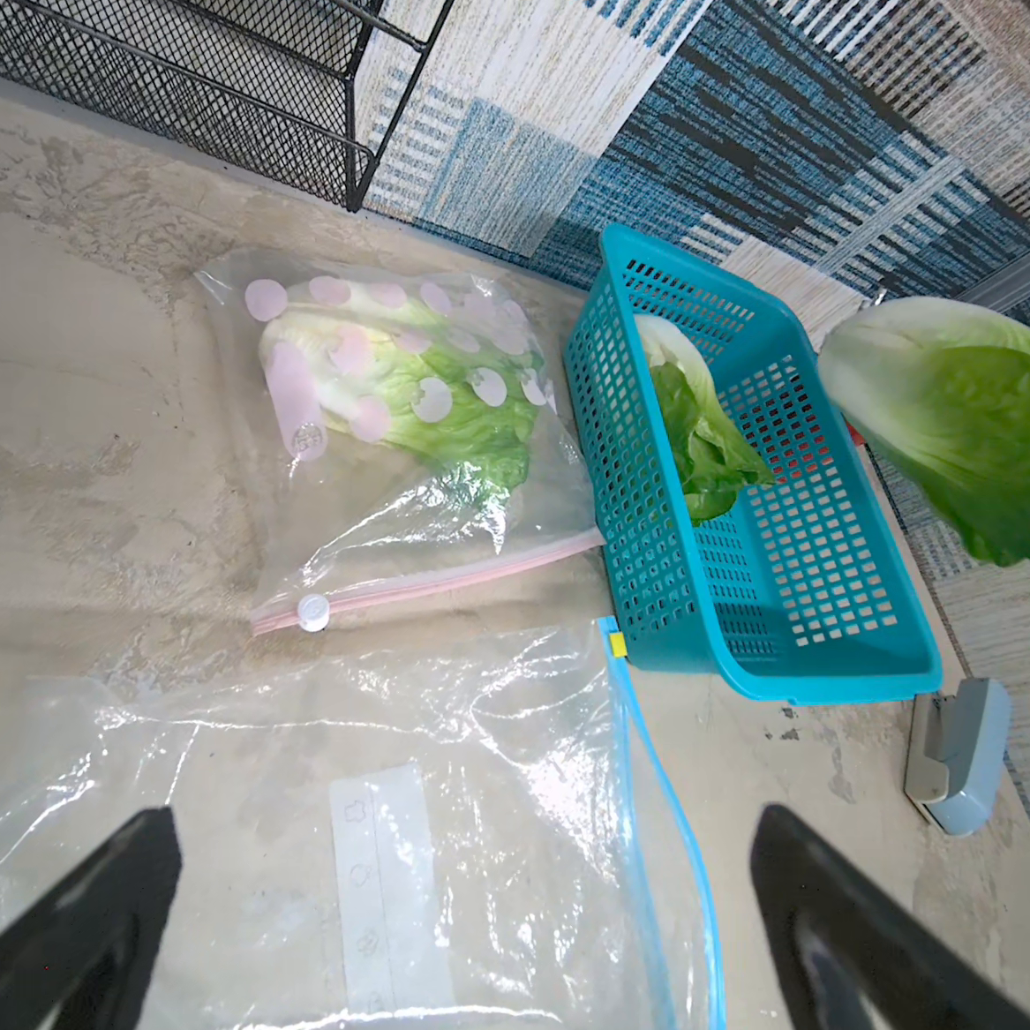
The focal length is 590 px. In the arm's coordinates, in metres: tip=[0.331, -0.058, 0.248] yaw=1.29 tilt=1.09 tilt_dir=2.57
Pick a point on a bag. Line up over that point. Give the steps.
Bag: pixel (408, 450)
Where the gripper would land: (223, 860)
Gap right in the picture ≈ 0.059 m
Gap up in the picture ≈ 0.202 m
Picture right, in the arm's axes = (cos(yaw), sin(yaw)) = (cos(1.29), sin(1.29)) = (0.277, 0.961)
Picture up, in the arm's axes = (-sin(yaw), cos(yaw)) = (-0.961, 0.277)
Move = gap right * picture right + gap up * picture up = 0.059 * (0.277, 0.961) + 0.202 * (-0.961, 0.277) = (-0.178, 0.113) m
Goal = tip + move = (0.331, -0.058) + (-0.178, 0.113) = (0.153, 0.055) m
Length of the move = sqrt((-0.178)^2 + 0.113^2) = 0.211 m
Lined up before moving (within 0.02 m)? 0.211 >= 0.02, so no
